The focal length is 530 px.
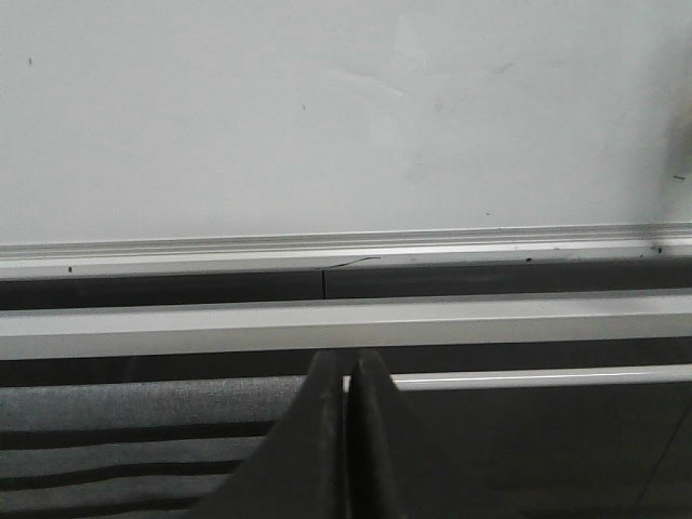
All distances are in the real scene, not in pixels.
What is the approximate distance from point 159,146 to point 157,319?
0.10 metres

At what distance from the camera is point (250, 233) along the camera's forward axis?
25.4 cm

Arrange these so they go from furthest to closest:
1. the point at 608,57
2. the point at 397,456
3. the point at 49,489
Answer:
the point at 49,489, the point at 608,57, the point at 397,456

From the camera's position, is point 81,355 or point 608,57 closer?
point 608,57

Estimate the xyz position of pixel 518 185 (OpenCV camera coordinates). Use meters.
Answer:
(0.077, -0.024, 0.241)

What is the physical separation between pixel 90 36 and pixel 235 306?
0.15m

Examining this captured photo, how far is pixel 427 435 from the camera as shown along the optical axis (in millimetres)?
81

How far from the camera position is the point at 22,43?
20.1 cm

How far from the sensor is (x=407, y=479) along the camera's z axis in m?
0.07

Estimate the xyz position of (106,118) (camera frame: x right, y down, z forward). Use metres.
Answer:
(-0.098, -0.048, 0.218)

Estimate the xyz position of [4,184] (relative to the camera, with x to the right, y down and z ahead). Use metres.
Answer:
(-0.149, -0.023, 0.234)

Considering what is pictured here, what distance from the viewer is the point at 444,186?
24.1cm

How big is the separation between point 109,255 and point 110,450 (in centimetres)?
15.1

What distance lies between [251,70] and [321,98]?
2.9 cm

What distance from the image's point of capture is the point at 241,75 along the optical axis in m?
0.21

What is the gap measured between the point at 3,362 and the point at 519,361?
294mm

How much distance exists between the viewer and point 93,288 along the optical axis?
0.27 metres

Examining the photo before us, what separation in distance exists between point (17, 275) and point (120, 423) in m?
0.12

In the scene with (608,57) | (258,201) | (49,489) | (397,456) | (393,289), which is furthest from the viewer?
(49,489)

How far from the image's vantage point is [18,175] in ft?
0.76

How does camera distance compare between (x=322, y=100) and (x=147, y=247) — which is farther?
(x=147, y=247)

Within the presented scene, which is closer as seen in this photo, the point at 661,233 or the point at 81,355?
the point at 661,233

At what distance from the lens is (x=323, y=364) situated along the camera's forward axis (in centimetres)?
10.3
